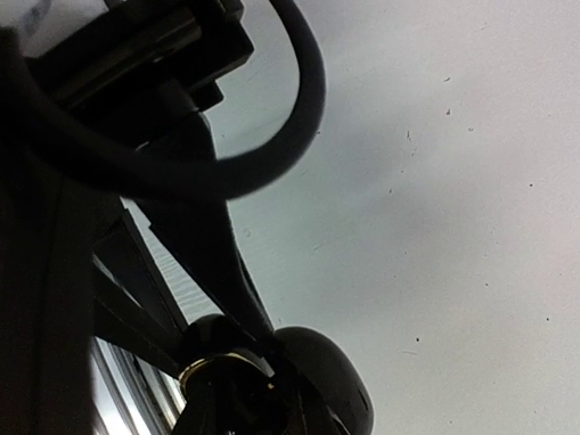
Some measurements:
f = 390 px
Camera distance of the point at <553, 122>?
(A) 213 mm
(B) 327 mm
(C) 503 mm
B
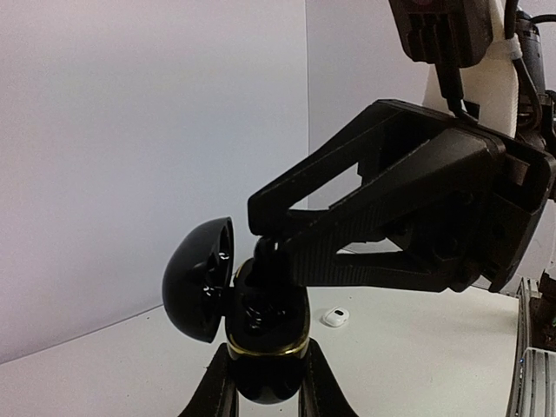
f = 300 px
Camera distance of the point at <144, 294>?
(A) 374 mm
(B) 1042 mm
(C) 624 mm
C
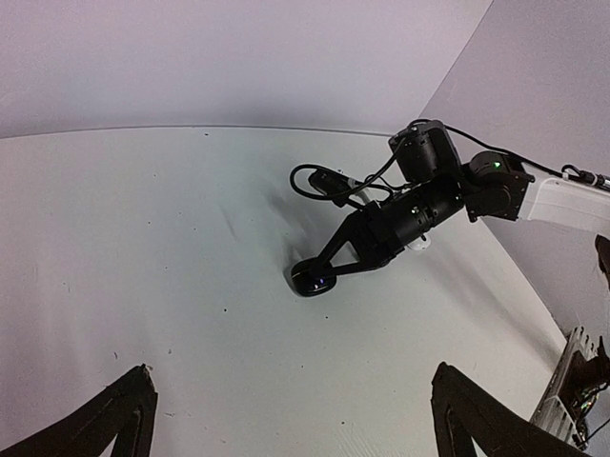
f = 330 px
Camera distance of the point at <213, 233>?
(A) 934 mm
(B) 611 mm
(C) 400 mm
C
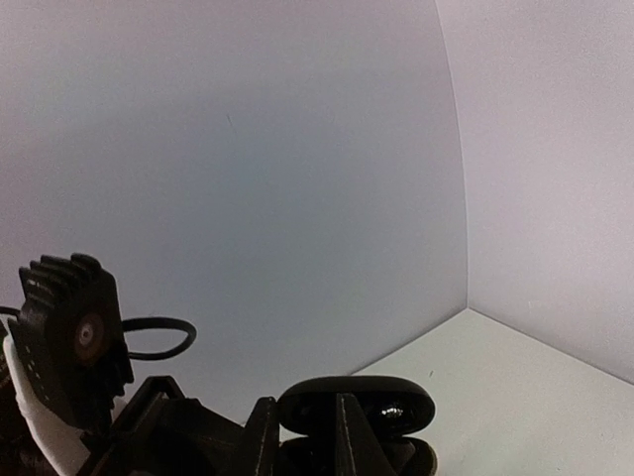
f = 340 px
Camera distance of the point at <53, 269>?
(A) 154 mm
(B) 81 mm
B
